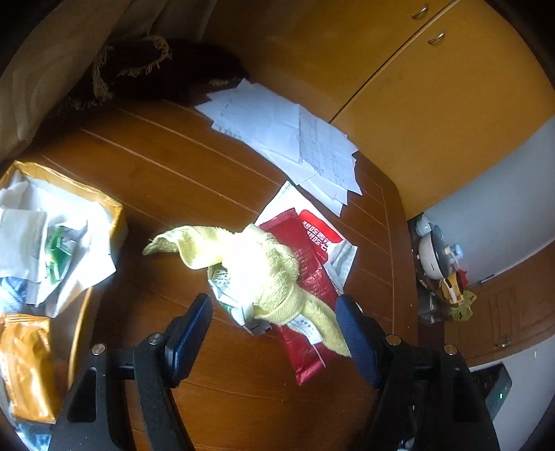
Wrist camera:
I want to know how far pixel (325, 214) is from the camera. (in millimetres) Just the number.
315
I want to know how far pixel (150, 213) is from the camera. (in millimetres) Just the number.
186
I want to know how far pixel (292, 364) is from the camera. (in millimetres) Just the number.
192
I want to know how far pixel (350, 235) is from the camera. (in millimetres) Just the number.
325
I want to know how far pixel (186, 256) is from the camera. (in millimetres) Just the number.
159
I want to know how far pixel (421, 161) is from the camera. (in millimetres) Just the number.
462
